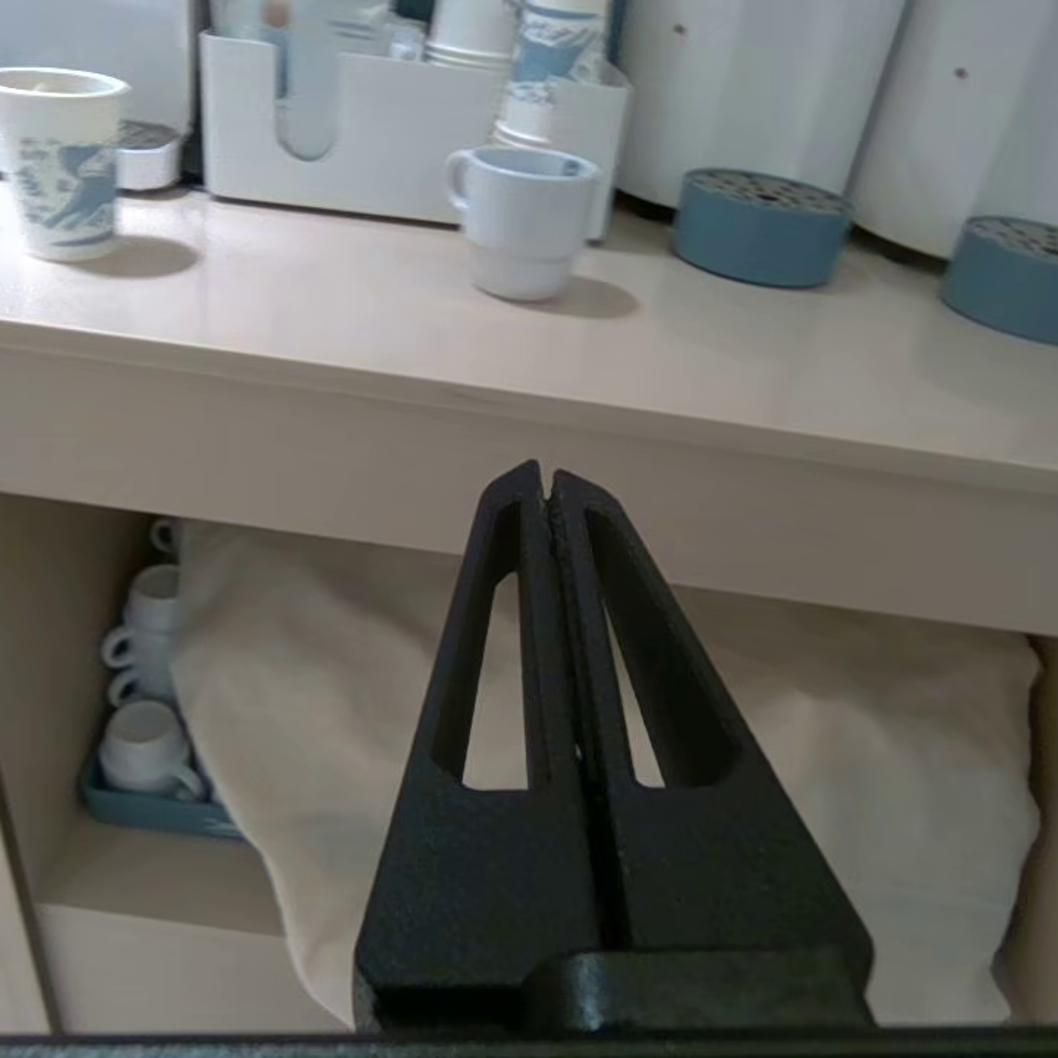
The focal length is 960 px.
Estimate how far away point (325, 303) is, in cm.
52.9
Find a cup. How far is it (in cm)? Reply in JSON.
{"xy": [55, 108], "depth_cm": 48.3}
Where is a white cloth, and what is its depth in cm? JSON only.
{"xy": [883, 700], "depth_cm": 74.3}
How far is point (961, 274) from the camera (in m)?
0.653
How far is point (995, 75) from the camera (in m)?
0.654
